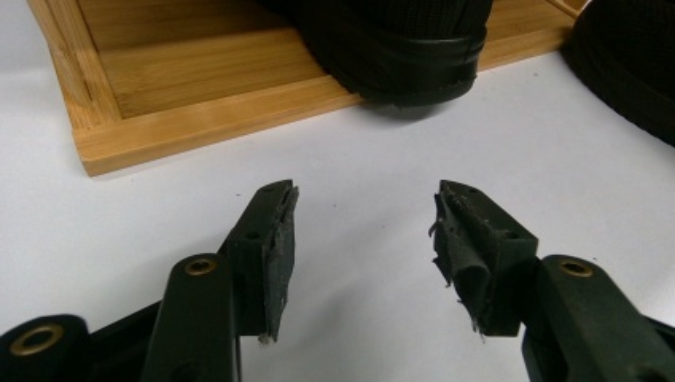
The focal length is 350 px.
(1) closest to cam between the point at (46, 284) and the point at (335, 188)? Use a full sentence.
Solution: Looking at the point at (46, 284) and the point at (335, 188), the camera sits closer to the point at (46, 284).
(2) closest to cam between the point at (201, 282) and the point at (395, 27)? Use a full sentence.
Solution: Looking at the point at (201, 282) and the point at (395, 27), the camera sits closer to the point at (201, 282).
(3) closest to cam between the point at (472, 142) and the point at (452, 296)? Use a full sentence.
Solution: Looking at the point at (472, 142) and the point at (452, 296), the camera sits closer to the point at (452, 296).
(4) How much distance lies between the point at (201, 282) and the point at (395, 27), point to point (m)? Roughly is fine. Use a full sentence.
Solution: The straight-line distance between the point at (201, 282) and the point at (395, 27) is 0.16 meters.
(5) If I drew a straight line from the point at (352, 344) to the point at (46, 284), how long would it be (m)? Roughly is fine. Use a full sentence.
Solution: Between the point at (352, 344) and the point at (46, 284), the distance is 0.11 meters.
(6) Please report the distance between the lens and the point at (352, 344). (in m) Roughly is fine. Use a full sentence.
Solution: Seen from the camera, the point at (352, 344) lies at a depth of 0.13 meters.
